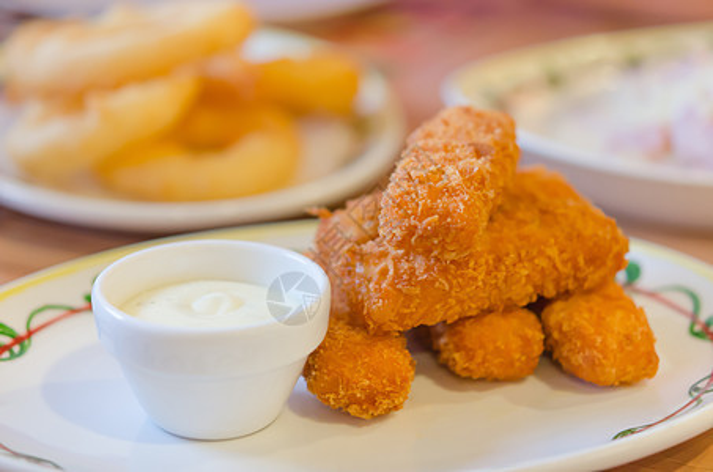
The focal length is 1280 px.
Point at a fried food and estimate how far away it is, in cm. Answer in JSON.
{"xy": [493, 266], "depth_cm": 36.2}
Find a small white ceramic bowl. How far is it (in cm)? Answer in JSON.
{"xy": [208, 357], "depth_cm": 32.4}
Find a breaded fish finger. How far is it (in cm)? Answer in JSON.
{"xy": [449, 183], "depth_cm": 34.2}
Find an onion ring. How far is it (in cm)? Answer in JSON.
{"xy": [206, 165], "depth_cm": 52.0}
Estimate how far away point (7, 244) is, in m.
0.472
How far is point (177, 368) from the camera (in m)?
0.325
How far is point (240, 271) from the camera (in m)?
0.365
